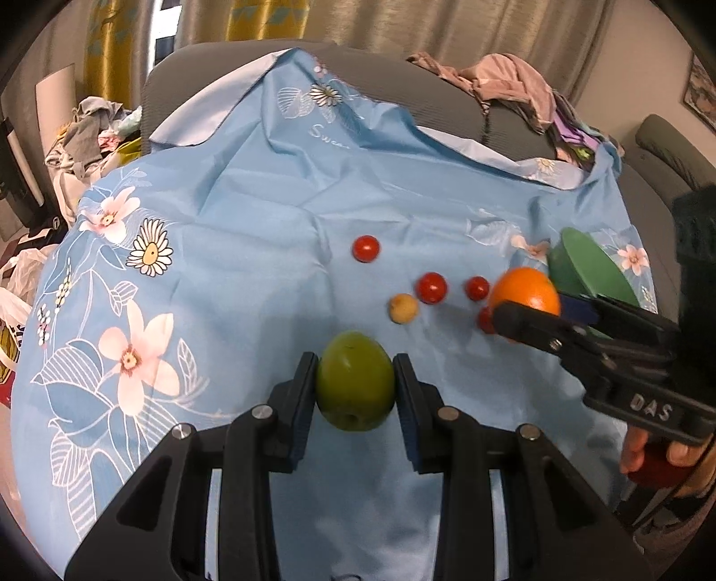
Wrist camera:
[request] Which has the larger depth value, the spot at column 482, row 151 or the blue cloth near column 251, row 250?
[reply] spot at column 482, row 151
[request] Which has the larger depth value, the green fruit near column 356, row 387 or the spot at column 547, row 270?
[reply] spot at column 547, row 270
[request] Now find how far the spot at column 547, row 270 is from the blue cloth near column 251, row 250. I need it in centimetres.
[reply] 34.5
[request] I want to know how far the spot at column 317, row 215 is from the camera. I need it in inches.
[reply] 10.3
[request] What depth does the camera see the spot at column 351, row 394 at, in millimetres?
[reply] 94
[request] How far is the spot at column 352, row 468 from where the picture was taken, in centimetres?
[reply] 15.1
